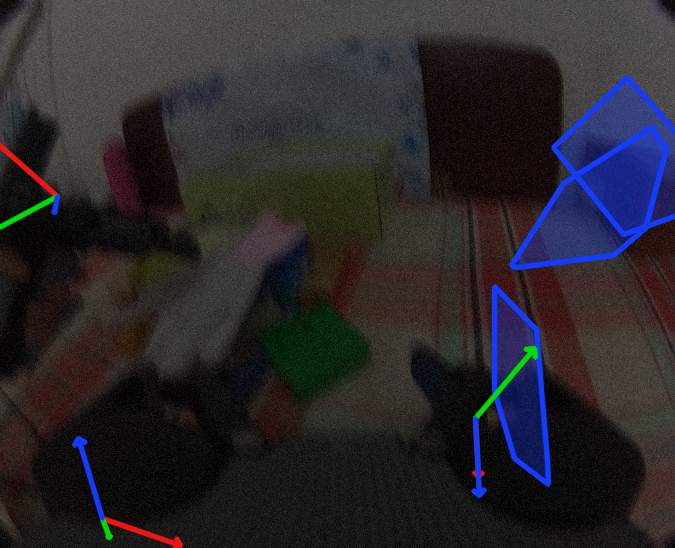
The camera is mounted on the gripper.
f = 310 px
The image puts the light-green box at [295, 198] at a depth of 34.8 cm.
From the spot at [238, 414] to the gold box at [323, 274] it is 21.6 cm.
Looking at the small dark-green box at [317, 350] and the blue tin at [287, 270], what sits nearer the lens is the small dark-green box.
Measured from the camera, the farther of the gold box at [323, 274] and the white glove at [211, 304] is the gold box.
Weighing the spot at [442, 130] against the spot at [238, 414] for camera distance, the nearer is the spot at [238, 414].
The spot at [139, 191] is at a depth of 63.1 cm.
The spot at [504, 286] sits 26.5 cm from the camera.
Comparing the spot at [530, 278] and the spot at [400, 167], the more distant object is the spot at [400, 167].
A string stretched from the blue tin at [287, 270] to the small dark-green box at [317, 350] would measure 7.4 cm.
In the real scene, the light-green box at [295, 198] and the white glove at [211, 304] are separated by 16.5 cm, point to point.
